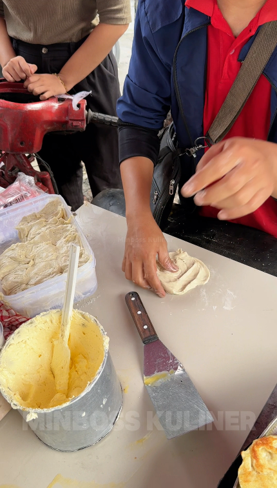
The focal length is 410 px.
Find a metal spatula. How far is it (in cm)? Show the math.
Pixel: (167, 379)
Edges: (129, 293), (189, 431)
Size in pixels = sqrt((189 - 129)**2 + (431 - 293)**2) = 150 px
Physical size ~ 22.4 cm
Depth = focal length * physical size / size in pixels = 410 * 22.4 / 150 = 61.2 cm
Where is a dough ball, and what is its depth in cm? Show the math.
Pixel: (184, 274)
Edges: (160, 279), (207, 267)
Size in pixels = sqrt((207 - 160)**2 + (279 - 267)**2) = 49 px
Physical size ~ 9.0 cm
Depth = focal length * physical size / size in pixels = 410 * 9.0 / 49 = 75.3 cm
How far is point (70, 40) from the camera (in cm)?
105.4
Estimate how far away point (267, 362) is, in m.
0.638
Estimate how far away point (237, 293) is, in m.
0.728
